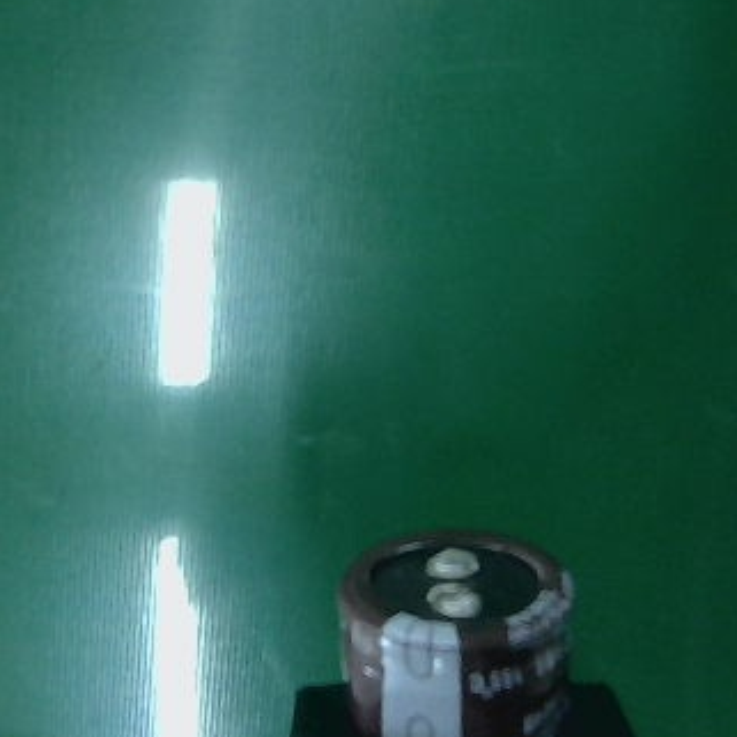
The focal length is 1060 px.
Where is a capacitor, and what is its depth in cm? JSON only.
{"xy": [451, 614], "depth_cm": 12.9}
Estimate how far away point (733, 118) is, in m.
0.17
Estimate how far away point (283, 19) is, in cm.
17.1
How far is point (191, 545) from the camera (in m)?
0.19
